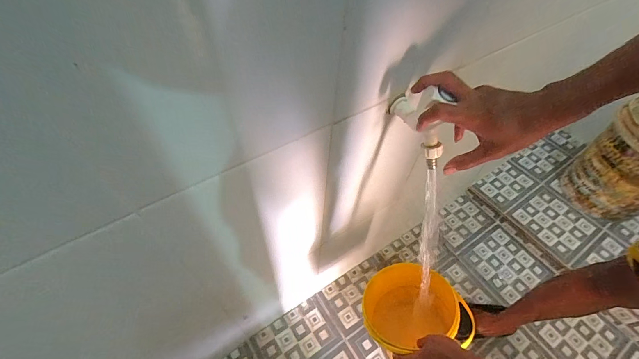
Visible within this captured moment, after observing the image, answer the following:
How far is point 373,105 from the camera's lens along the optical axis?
42.3cm

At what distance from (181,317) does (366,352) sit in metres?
0.59

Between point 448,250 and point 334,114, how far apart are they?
901 mm

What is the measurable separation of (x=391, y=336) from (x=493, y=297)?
48.9 cm

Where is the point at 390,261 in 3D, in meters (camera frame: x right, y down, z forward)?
(0.254, 0.293, 1.068)

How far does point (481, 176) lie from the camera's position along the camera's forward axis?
1217 mm

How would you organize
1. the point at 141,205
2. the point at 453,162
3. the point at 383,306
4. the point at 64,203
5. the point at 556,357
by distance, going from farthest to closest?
the point at 556,357 > the point at 383,306 > the point at 453,162 > the point at 141,205 > the point at 64,203

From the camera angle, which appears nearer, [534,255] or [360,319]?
[360,319]

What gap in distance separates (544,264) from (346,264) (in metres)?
0.68

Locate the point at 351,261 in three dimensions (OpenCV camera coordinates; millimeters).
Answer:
(111, 282, 1032)

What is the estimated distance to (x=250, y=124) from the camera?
0.33 meters

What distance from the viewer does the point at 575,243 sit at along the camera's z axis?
3.402 ft

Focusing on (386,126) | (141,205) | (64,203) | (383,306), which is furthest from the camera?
(383,306)

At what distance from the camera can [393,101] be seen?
1.439 ft

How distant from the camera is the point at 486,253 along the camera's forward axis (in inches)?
42.67

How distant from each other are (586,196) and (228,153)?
1.30 meters

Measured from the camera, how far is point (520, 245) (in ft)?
3.55

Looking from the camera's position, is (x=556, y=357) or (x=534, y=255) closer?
(x=556, y=357)

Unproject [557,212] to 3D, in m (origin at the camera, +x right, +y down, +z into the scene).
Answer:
(0.885, 0.123, 1.115)

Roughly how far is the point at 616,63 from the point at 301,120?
13.14 inches

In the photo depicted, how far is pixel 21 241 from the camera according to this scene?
10.34 inches

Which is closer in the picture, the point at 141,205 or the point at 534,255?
the point at 141,205

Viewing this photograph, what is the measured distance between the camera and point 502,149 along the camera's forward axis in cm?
34.4
